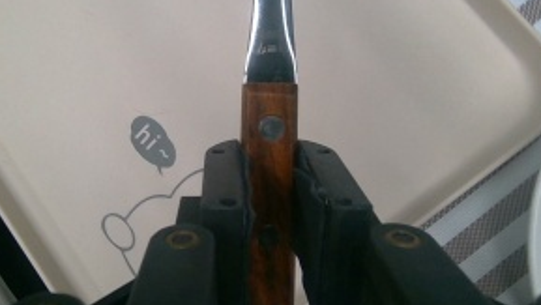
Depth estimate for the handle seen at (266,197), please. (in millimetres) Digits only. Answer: 89
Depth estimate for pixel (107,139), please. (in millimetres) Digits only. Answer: 216
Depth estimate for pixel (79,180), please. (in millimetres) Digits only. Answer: 214
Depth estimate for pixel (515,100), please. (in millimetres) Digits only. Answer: 218
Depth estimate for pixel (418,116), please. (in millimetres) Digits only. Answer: 217
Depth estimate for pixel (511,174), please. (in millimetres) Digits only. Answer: 216
